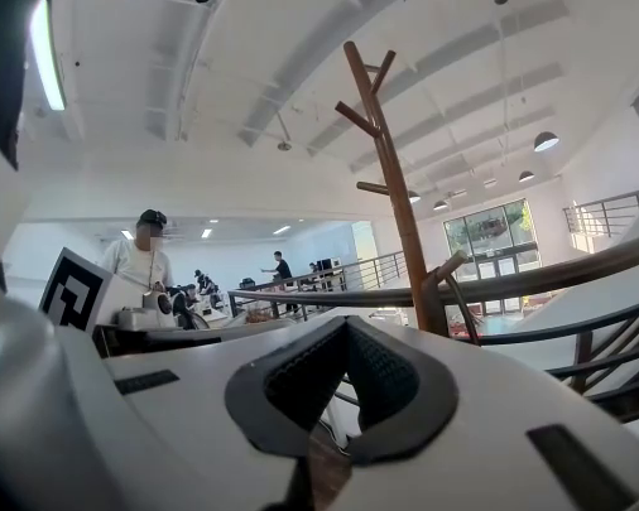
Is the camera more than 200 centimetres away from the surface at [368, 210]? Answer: Yes.
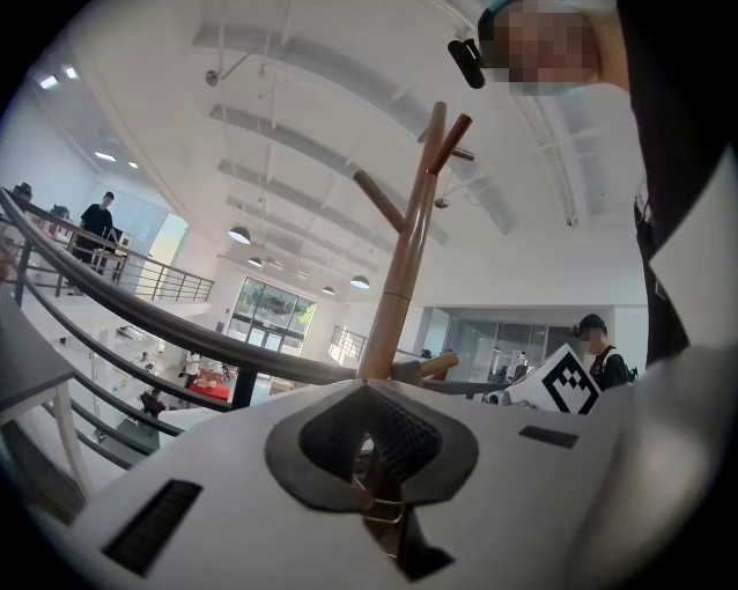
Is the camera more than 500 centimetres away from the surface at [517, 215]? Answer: No.
